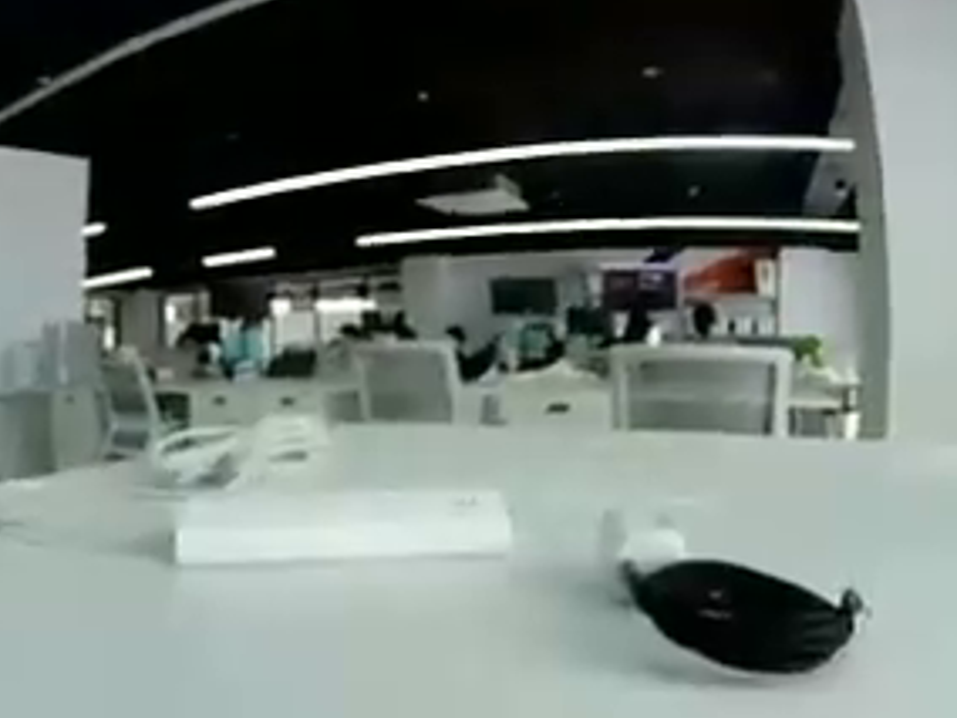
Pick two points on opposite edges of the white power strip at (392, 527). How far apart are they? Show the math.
Real size ~ 20.7 cm
Opposite edges: (176, 527), (510, 527)
Size in the image = 510 - 176 = 334 px
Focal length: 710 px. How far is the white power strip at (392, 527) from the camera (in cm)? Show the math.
Depth = focal length * real size / size in the image = 710 * 20.7 / 334 = 44.0 cm
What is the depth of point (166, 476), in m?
0.687
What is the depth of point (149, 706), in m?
0.245
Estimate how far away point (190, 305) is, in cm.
506.6
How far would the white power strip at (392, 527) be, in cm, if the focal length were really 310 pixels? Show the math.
Depth = focal length * real size / size in the image = 310 * 20.7 / 334 = 19.2 cm
